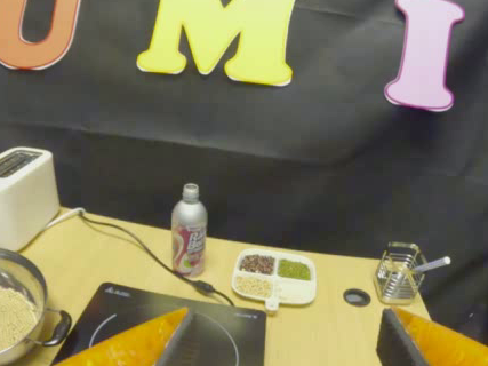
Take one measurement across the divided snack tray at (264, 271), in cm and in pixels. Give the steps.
Real size ≈ 16.0 cm
Edge pixels: (234, 270), (316, 283)
Size in the image = √((316 − 234)² + (283 − 270)²) = 83 px
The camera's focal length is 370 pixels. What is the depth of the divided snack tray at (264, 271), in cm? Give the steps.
Depth = focal length × real size / size in the image = 370 × 16.0 / 83 = 71.3 cm
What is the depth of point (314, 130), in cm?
81.0
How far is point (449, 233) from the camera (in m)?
0.875
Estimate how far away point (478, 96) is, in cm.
77.5
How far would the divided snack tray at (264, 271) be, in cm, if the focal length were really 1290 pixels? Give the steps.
Depth = focal length × real size / size in the image = 1290 × 16.0 / 83 = 248.7 cm
